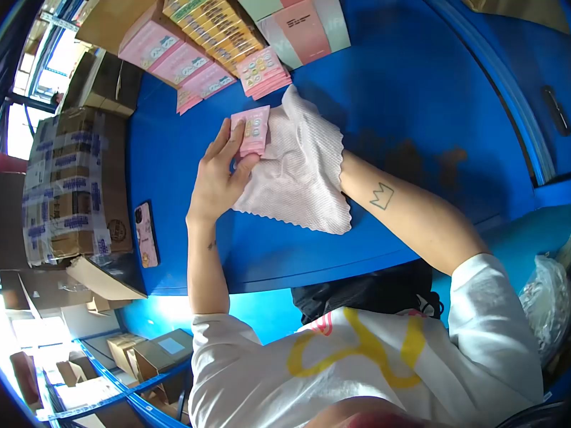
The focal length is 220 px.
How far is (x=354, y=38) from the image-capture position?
0.306 m

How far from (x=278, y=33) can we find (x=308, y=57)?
0.278 ft

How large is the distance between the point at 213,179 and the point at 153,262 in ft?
1.126

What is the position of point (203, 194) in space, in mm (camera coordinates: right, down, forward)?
(-112, -26, 284)

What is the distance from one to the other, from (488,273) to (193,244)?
38.9 centimetres

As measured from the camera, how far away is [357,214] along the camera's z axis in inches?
11.60

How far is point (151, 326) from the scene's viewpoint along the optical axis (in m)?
1.919

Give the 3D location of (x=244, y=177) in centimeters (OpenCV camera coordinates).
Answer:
(-5.8, -5.2, 30.3)

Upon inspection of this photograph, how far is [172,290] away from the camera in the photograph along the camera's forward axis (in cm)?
47.1

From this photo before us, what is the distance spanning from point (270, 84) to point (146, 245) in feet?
1.556

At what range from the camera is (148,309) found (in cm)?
211.0

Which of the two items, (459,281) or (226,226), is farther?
(226,226)

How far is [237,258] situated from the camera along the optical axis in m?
0.389

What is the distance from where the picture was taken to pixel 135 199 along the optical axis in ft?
1.693

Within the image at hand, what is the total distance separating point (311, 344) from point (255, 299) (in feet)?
4.341

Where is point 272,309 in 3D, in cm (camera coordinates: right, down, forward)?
(-9.5, 66.4, 142.7)

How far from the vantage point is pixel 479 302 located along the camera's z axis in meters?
0.139

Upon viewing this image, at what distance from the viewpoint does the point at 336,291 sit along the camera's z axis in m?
0.514

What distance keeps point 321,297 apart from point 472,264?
40.2 centimetres

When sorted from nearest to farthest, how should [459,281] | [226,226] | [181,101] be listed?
[459,281] < [226,226] < [181,101]

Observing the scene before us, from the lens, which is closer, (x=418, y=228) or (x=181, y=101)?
(x=418, y=228)

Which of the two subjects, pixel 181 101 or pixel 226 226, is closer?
pixel 226 226

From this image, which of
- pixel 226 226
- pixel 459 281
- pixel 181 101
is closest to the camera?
pixel 459 281
